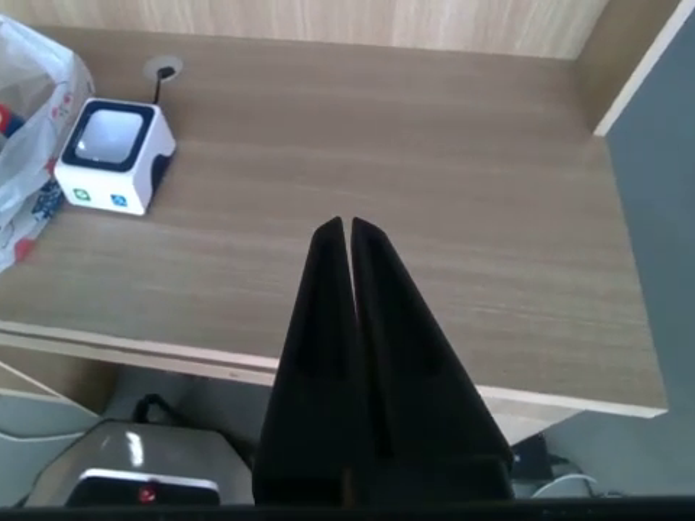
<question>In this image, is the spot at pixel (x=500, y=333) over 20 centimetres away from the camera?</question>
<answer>Yep</answer>
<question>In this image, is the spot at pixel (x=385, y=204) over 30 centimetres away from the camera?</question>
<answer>Yep</answer>
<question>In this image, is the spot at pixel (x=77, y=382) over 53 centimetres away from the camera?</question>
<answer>Yep</answer>
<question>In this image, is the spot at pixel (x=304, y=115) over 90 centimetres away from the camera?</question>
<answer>Nope</answer>
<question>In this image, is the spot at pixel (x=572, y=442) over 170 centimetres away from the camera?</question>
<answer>Nope</answer>
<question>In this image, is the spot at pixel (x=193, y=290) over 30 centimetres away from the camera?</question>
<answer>Yep</answer>
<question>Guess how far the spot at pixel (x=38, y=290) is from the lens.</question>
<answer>Roughly 45.0 centimetres</answer>
